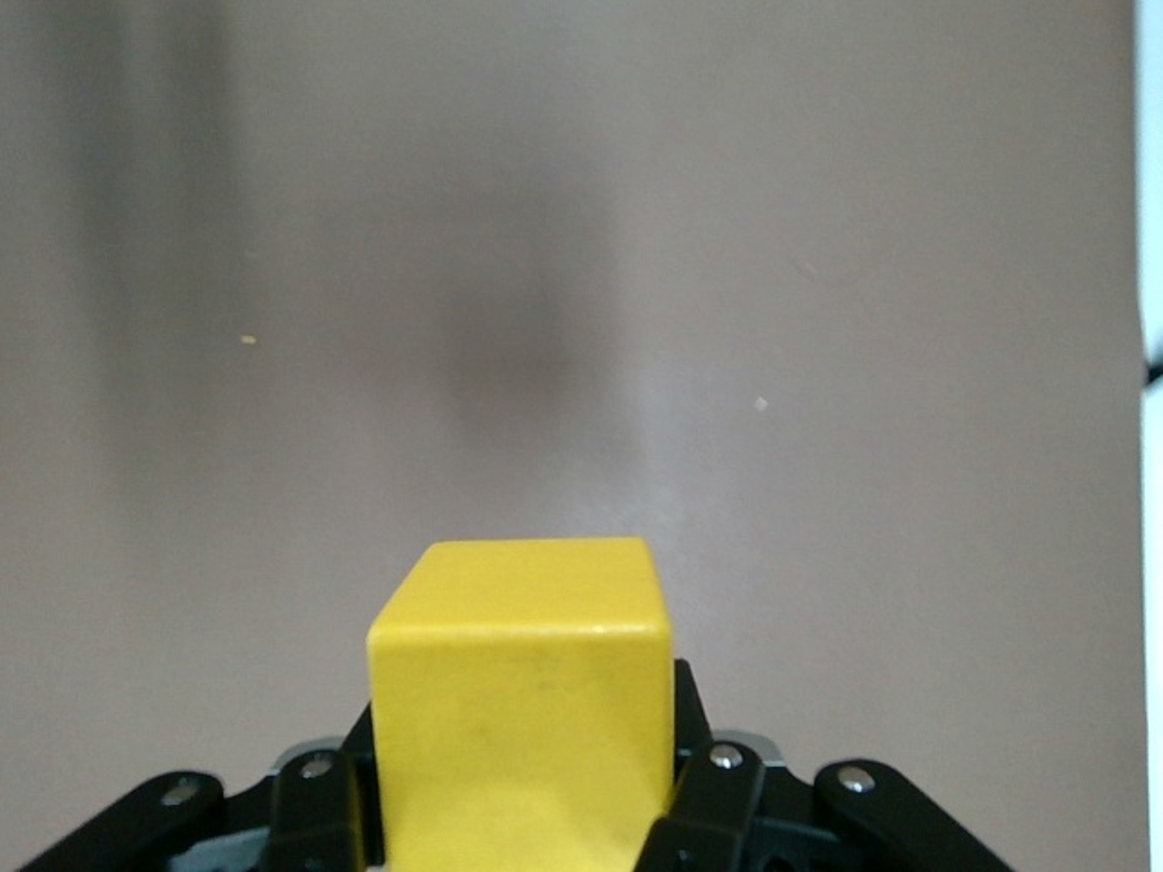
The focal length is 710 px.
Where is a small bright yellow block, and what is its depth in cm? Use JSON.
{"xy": [518, 654], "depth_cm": 10.8}
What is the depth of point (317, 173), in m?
0.362
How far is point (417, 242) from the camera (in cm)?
36.7
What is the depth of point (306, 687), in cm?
37.7
